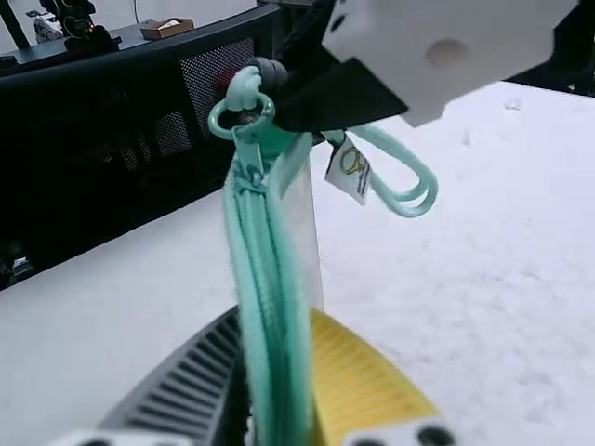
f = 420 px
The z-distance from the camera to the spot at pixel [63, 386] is 34 cm.
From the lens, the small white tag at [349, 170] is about 21 cm away.
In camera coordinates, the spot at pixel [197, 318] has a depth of 38 cm.
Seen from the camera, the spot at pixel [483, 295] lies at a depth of 34 cm.
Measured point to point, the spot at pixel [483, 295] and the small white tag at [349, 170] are 20 cm apart.
